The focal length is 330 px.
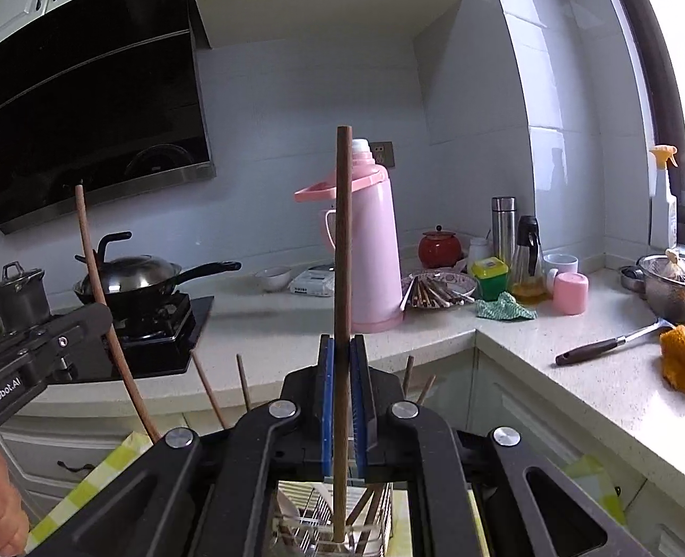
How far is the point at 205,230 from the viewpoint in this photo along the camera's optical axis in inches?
39.92

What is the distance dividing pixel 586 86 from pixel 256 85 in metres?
1.06

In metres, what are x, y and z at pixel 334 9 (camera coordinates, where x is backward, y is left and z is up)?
(-0.726, 0.022, 0.790)

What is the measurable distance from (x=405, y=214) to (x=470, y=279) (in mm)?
461

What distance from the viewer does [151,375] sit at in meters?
0.55

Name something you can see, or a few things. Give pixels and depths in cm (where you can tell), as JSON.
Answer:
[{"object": "steel bowl", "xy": [677, 285]}, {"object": "wire utensil basket", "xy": [330, 547]}, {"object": "yellow checked tablecloth", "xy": [90, 482]}, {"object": "pink thermos", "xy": [370, 243], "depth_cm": 60.5}, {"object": "ladle", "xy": [608, 345], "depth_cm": 40.1}]

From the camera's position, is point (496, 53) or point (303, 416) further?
point (496, 53)

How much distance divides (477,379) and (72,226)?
1348mm

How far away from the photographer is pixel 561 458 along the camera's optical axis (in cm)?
39.8

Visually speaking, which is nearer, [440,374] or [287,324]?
[440,374]

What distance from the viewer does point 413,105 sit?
105.5 centimetres

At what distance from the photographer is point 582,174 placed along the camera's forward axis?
69.5cm

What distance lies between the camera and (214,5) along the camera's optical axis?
22.38 inches

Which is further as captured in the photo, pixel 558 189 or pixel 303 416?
pixel 558 189

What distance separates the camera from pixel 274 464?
0.07 m

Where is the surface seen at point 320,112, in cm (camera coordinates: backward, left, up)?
(-99.6, 7.2, 55.3)

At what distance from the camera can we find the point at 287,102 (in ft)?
3.16

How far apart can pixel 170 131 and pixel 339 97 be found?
56.9 cm
